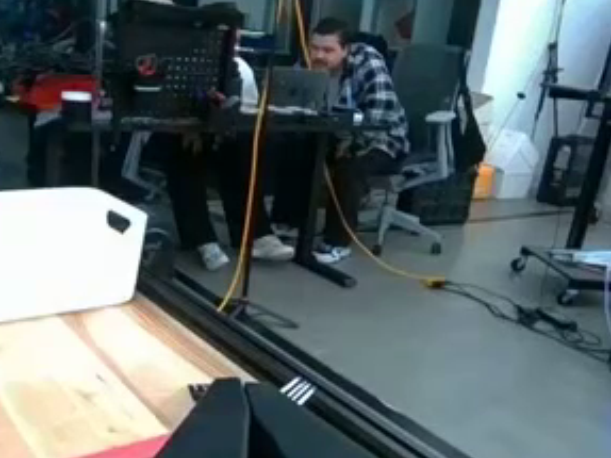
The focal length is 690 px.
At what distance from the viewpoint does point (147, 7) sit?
7.614 ft

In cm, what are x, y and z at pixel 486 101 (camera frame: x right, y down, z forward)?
(128.1, -91.8, 544.1)

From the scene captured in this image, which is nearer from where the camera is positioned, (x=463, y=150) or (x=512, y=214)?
(x=463, y=150)

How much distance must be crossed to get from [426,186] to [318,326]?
6.528 ft

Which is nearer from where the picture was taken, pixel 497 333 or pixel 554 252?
pixel 497 333

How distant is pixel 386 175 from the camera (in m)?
4.006

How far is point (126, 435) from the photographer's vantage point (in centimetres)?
42.0

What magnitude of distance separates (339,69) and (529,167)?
105.98 inches

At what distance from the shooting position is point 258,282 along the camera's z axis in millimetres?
3298

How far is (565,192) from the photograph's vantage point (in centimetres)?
582.5

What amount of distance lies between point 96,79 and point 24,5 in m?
1.347

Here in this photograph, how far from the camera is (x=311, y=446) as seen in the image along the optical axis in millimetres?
80

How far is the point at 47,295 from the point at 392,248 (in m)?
3.696

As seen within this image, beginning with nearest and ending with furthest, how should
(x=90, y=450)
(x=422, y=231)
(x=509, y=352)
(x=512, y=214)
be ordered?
(x=90, y=450), (x=509, y=352), (x=422, y=231), (x=512, y=214)

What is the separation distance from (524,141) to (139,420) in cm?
559.4

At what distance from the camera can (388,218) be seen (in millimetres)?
4330

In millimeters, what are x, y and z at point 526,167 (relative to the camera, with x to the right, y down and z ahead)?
(1672, -461, 5780)

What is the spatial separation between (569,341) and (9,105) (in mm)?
2578

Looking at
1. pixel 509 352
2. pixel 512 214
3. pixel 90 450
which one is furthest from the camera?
pixel 512 214

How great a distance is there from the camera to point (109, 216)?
0.676 m

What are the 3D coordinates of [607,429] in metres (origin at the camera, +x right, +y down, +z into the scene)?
(0.980, 0.666, 2.420)

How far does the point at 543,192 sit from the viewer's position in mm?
5907

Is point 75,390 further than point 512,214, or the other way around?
point 512,214
